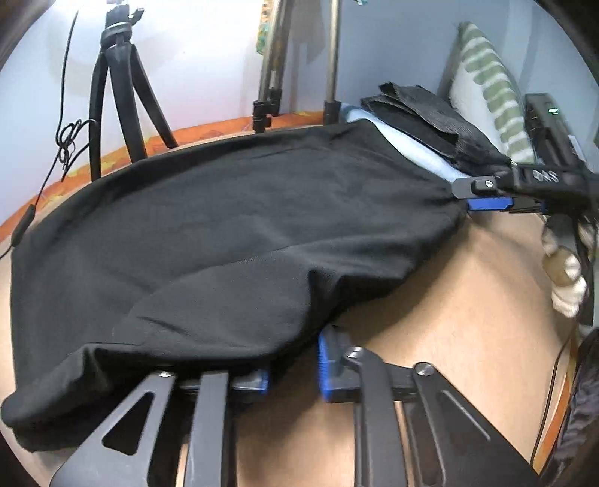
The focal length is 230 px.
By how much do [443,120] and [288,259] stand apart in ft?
1.00

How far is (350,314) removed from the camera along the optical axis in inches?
5.37

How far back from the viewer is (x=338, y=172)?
21.5cm

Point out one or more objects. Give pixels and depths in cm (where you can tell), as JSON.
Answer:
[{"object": "striped pillow", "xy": [486, 87]}, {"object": "black tripod", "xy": [120, 83]}, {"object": "tan table", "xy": [467, 300], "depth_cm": 14.9}]

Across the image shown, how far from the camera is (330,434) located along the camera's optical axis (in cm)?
8.8

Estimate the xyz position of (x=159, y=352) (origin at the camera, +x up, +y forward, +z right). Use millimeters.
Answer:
(-36, 64, -47)

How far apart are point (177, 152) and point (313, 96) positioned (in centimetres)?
30.4

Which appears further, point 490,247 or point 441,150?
point 441,150

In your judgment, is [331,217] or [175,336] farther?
[331,217]

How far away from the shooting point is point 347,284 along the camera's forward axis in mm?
111

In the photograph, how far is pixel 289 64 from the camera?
0.30 metres

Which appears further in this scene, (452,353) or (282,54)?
(282,54)

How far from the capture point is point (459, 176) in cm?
22.3

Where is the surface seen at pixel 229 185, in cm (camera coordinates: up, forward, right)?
(5.5, 19.0, -5.6)

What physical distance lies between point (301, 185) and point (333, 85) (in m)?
0.19

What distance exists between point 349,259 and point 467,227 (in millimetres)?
201

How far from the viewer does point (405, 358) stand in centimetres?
11.9

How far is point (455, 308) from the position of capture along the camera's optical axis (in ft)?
0.47
